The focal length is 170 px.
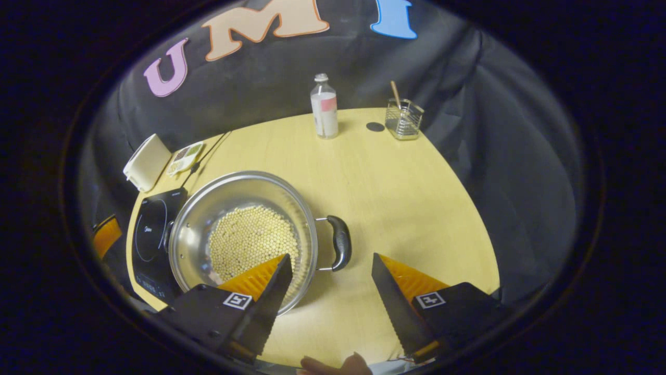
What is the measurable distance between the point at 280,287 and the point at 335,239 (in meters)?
0.104

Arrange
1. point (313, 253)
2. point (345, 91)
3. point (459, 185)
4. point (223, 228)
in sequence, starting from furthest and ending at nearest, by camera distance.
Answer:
point (345, 91), point (459, 185), point (223, 228), point (313, 253)

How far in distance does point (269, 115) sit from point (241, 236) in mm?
484

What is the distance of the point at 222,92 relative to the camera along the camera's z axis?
371mm

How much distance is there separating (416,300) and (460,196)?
34.9 centimetres

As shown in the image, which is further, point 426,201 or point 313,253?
point 426,201

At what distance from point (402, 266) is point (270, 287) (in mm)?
100

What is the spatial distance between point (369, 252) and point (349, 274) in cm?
5.2

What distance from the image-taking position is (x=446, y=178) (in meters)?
0.337

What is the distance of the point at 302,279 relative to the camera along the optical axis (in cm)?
17.7

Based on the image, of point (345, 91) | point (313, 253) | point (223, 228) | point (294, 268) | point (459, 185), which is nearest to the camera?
point (313, 253)

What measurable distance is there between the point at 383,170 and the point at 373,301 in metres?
0.298

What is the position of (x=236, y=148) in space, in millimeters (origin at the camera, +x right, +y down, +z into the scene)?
(-308, -141, 453)

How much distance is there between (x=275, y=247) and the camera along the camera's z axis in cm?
25.6

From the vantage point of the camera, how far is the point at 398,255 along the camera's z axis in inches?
9.40

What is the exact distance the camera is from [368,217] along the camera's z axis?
0.944ft

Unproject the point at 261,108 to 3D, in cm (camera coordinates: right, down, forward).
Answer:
(-25.5, -31.9, 49.2)

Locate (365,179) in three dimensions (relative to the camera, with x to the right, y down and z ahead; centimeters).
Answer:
(6.8, -2.0, 34.6)

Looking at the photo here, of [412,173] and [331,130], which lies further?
[331,130]

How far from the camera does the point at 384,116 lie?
20.88 inches

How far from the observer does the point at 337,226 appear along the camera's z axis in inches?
8.05

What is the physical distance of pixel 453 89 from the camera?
0.424 m
